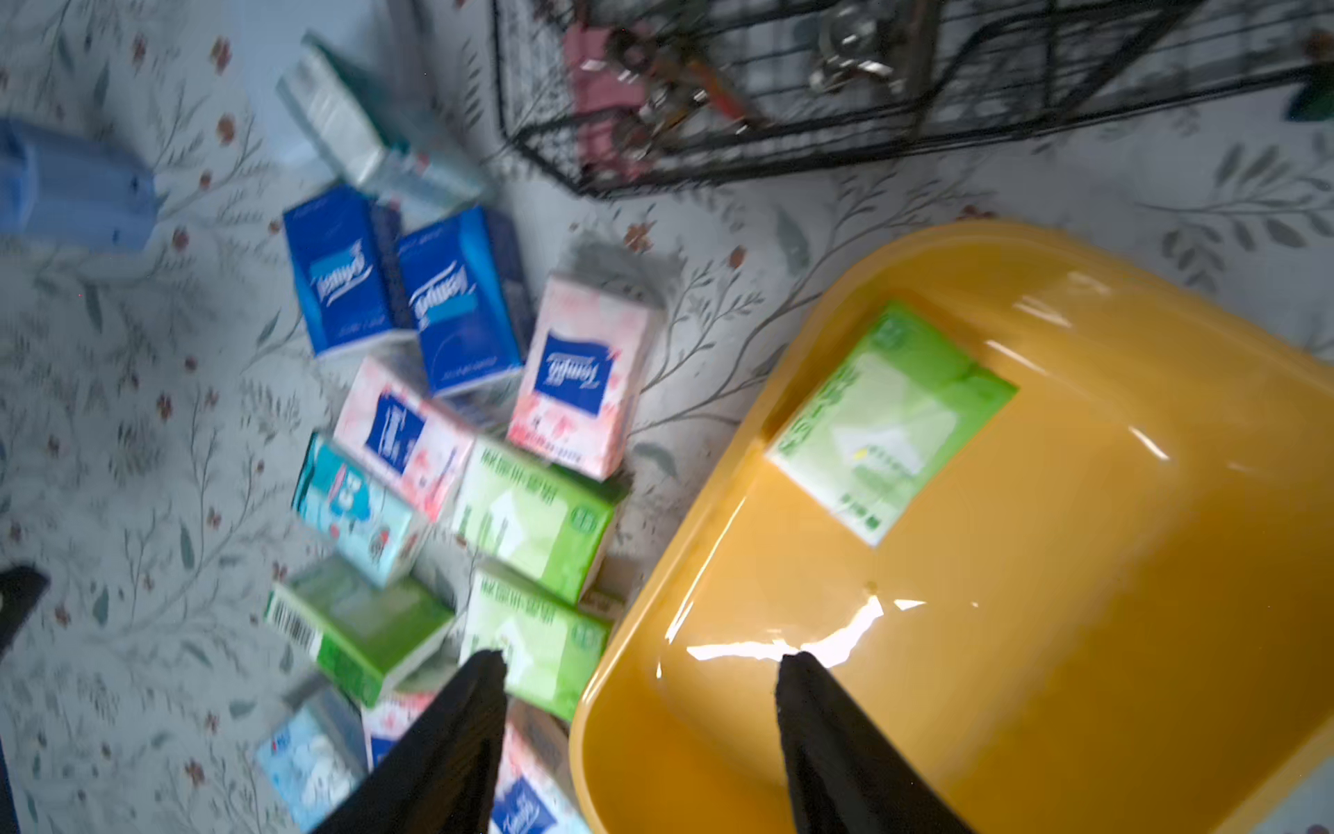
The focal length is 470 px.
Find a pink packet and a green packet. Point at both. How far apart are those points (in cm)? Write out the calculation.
Pink packet: at (396, 432), depth ≈ 23.6 cm
Green packet: at (910, 397), depth ≈ 15.4 cm
Offset across the image ≈ 21.3 cm
Depth offset = 23.6 - 15.4 = 8.2 cm
Distance = √(offset across the image² + depth offset²) = √(21.3² + 8.2²) = 22.8 cm
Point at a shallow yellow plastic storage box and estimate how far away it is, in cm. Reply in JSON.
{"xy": [1077, 635], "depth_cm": 18.2}
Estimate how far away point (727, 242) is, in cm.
21.6
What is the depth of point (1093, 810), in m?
0.15
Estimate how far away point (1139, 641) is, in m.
0.17
